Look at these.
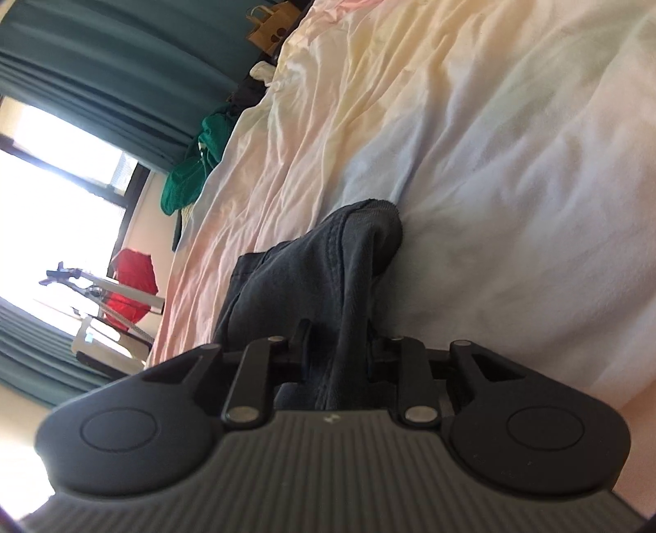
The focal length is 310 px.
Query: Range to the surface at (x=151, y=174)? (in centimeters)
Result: ~150.5 centimetres.
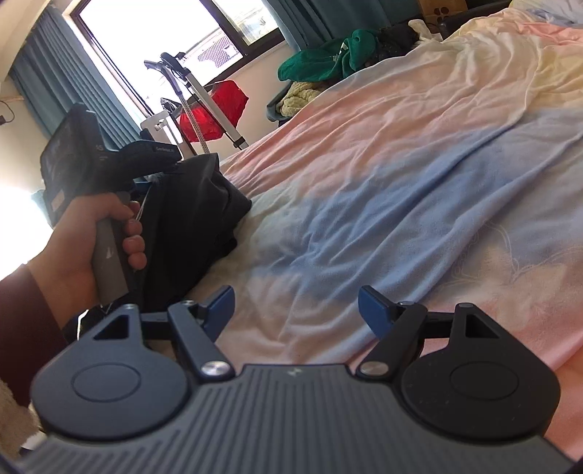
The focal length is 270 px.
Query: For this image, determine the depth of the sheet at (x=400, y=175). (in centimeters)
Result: ~29.0 centimetres.
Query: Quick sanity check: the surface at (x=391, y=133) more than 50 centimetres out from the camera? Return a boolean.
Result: False
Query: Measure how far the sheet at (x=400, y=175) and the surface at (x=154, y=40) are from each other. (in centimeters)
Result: ~213.1 centimetres.
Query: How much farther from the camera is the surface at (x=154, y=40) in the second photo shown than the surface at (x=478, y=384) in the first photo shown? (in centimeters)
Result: 139.9 centimetres.
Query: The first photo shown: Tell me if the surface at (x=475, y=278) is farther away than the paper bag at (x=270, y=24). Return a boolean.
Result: False
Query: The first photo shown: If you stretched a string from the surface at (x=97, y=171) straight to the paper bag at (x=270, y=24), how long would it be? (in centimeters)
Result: ~130.4 centimetres.
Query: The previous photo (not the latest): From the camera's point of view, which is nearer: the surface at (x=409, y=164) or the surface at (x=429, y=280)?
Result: The surface at (x=429, y=280).
